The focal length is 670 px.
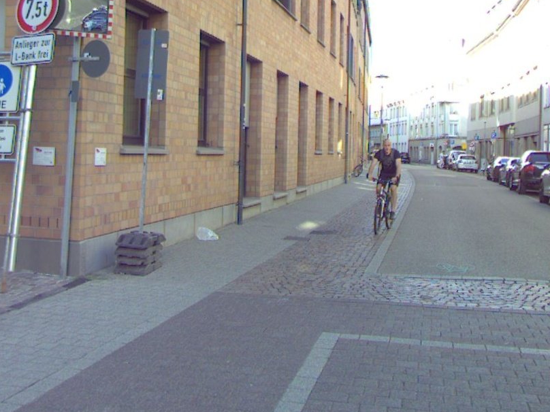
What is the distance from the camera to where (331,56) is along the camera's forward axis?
27286 mm

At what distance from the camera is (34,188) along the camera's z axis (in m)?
7.85

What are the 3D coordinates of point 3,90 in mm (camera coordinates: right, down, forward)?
(-3015, -1225, 7123)

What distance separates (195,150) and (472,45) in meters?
65.1

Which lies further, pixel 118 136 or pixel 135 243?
pixel 118 136

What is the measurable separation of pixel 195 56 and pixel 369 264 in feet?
19.9

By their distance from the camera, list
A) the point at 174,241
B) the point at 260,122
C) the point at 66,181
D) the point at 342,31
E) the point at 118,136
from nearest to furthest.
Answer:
1. the point at 66,181
2. the point at 118,136
3. the point at 174,241
4. the point at 260,122
5. the point at 342,31

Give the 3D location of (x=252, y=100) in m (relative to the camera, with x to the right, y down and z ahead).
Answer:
(-0.55, -2.44, 16.04)

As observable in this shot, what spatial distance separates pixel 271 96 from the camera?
18.5 metres

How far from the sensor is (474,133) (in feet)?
206

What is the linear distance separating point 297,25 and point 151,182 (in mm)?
11663

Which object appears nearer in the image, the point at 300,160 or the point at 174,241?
the point at 174,241

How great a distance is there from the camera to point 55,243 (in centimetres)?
783

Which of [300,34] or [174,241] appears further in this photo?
[300,34]

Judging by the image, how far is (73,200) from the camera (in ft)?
25.6

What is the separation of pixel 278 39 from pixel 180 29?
24.2 feet

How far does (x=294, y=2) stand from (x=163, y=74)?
34.3 feet

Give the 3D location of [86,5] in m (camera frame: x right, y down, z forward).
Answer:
(-2.16, -2.20, 7.33)

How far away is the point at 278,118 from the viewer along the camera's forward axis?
62.3 ft

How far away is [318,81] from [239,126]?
9.09 meters

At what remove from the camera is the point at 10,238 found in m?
7.54

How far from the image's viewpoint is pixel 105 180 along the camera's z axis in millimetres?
8541

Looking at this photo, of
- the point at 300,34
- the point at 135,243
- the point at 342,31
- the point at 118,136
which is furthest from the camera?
the point at 342,31
